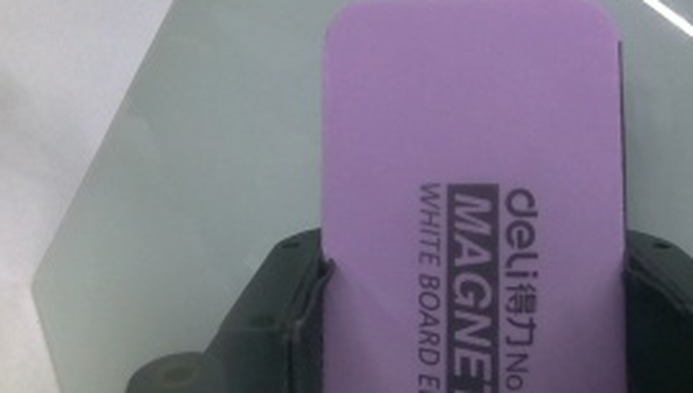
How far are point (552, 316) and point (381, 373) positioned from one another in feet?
0.09

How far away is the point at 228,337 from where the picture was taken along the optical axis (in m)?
0.07

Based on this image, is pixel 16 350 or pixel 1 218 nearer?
pixel 16 350

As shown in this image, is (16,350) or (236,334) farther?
(16,350)

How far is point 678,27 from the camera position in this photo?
0.386 feet

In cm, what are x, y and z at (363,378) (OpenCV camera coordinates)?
(0.3, 3.0, 8.9)

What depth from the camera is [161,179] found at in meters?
0.22

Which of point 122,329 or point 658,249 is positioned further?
point 122,329

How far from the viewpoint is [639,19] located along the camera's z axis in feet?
0.40

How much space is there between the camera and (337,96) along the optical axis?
98mm

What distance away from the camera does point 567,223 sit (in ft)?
0.28

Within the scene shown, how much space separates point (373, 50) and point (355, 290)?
0.133 ft

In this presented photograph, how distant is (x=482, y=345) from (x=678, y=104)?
73 millimetres

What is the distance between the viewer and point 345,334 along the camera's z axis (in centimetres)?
9.1

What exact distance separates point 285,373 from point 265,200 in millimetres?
109

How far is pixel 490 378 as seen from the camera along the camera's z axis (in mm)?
85

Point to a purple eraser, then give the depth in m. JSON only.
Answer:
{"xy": [471, 249], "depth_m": 0.088}

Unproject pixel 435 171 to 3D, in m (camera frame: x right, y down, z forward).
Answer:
(0.015, -0.004, 0.092)
